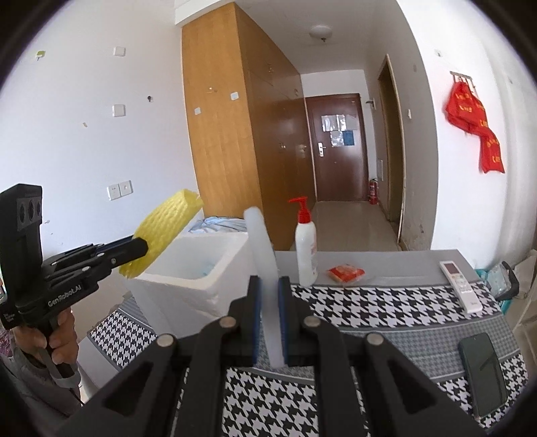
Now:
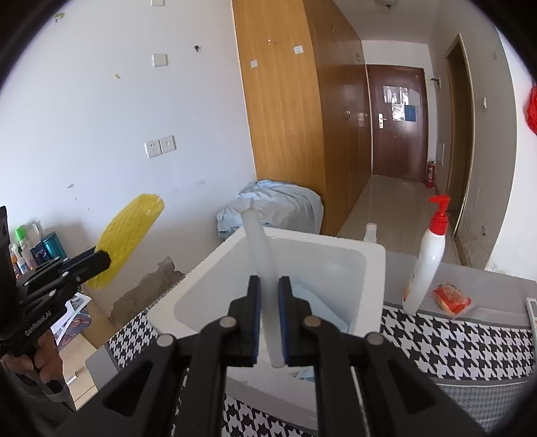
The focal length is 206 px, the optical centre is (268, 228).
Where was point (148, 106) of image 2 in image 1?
[109, 153]
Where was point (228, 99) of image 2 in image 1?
[175, 145]
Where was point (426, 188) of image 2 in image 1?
[370, 205]
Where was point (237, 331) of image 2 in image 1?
on the gripper
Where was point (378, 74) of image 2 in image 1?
[316, 105]
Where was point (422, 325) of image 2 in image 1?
[317, 294]
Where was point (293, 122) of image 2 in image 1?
[231, 162]
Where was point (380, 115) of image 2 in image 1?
[320, 144]
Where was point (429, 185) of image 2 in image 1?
[373, 202]
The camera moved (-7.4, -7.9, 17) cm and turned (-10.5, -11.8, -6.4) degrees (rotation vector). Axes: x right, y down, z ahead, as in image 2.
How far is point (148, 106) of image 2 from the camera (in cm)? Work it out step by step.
In image 1: (109, 153)
Lens distortion: too large to triangulate
Estimated depth ≈ 78.9 cm
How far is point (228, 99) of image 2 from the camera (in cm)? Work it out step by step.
In image 1: (175, 145)
Lens distortion: too large to triangulate
Estimated depth ≈ 119.3 cm
